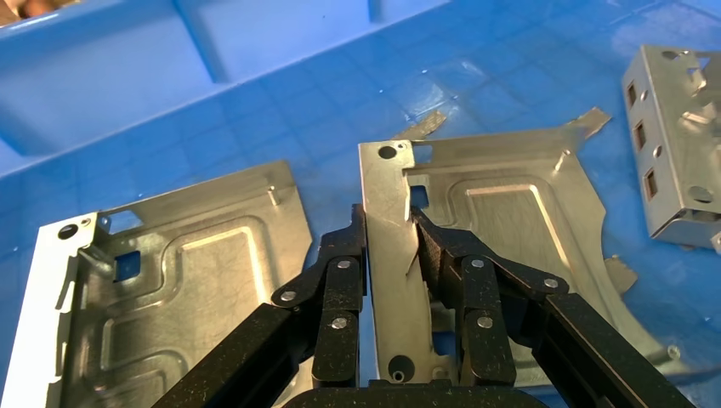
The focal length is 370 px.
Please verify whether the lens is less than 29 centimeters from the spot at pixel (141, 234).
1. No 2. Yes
2.
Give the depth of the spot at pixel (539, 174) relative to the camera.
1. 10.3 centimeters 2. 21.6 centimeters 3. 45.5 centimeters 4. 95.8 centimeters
2.
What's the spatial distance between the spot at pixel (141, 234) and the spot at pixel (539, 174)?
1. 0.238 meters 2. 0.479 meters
1.
